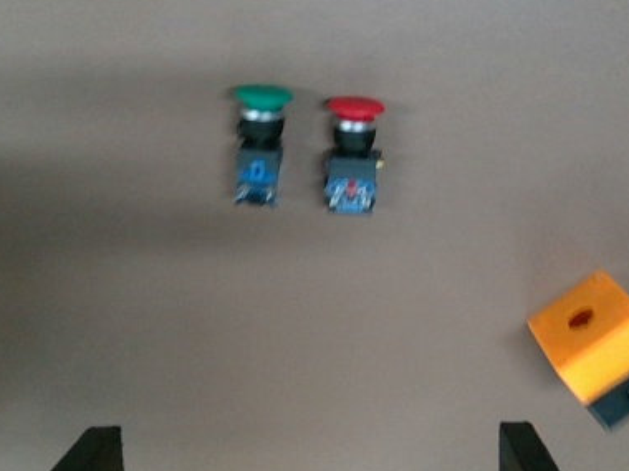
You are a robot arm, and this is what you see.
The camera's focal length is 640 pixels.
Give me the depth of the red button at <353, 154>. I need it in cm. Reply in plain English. Around 43.9 centimeters.
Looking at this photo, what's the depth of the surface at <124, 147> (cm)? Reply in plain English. Looks like 46.3 centimeters.
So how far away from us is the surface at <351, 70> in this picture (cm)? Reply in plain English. Around 43.9 centimeters.
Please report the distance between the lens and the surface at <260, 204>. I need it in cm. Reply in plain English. About 44.2 centimeters from the camera.
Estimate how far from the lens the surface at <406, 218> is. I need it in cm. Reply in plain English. 47.5 centimeters or so.
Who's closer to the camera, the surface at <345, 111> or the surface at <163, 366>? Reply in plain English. The surface at <345, 111>, by the look of it.
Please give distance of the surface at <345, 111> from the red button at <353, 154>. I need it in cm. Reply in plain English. The distance is about 3.2 centimeters.
